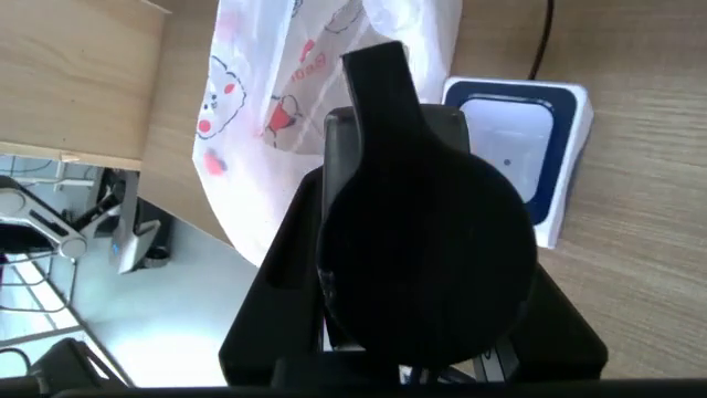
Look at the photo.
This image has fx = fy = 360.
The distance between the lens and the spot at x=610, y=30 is 25 cm.
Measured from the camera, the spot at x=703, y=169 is 22 cm away.
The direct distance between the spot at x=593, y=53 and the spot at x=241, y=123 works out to 30 cm.
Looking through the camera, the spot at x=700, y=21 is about 22 cm away.
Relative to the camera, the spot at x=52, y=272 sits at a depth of 283 cm.
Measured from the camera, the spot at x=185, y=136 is 56 cm away.
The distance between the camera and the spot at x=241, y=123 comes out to 36 cm.
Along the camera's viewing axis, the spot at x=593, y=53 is 25 cm out.
